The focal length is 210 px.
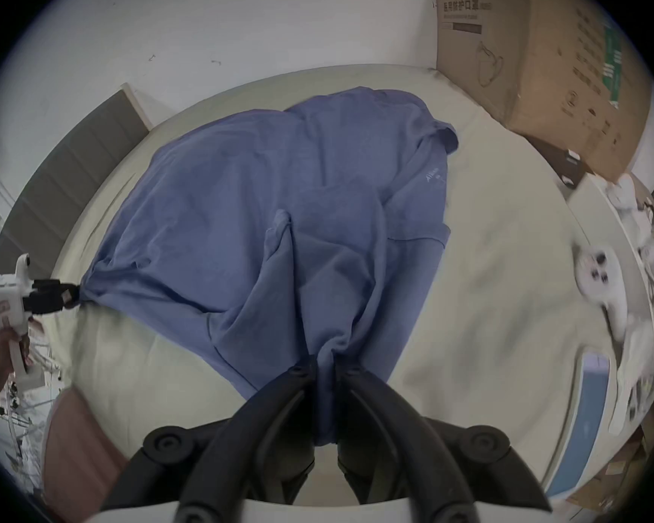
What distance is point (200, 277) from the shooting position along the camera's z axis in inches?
6.99

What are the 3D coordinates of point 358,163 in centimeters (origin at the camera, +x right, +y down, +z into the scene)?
(3.0, -9.4, 19.0)

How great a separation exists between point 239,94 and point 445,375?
3.005ft

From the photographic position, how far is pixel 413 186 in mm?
179

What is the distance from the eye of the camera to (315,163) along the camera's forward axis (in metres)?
0.197

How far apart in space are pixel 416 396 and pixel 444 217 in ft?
0.512

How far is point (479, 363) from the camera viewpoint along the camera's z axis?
118 millimetres

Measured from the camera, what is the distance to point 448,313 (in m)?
0.141

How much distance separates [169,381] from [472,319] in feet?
0.934

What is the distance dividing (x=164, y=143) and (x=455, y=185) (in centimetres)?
76.9

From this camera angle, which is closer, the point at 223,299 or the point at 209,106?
the point at 223,299

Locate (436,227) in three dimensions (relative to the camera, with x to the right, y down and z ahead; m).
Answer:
(0.094, -0.030, 0.168)

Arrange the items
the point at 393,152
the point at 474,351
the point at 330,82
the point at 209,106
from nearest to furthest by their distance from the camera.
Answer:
the point at 474,351 < the point at 393,152 < the point at 330,82 < the point at 209,106

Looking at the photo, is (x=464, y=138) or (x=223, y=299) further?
(x=464, y=138)

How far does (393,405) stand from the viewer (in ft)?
0.199

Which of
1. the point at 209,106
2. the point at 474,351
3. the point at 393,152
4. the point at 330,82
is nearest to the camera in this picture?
the point at 474,351

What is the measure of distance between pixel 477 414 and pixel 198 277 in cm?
25.7

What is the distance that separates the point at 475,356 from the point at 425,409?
5.3 cm

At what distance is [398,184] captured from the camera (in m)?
0.180

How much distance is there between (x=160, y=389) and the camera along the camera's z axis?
154 millimetres

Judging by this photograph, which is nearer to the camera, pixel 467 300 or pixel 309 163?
pixel 467 300

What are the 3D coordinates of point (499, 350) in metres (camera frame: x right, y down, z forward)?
(0.132, 0.066, 0.119)

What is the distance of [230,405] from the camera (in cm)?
13.9
